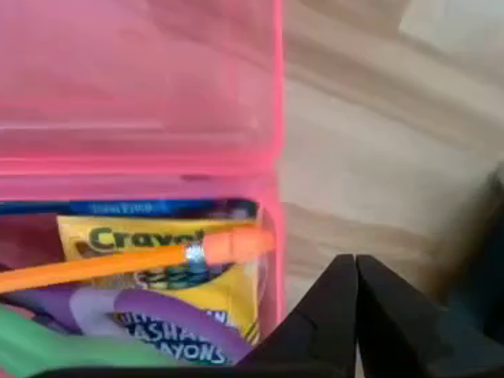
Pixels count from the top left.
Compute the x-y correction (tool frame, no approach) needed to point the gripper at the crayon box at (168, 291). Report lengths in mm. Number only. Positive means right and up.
-67, -35
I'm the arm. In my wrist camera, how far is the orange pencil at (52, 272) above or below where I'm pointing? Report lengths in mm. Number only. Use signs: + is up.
-23
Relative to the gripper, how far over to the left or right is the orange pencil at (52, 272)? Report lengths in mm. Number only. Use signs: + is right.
-105
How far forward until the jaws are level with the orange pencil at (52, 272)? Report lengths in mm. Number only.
40
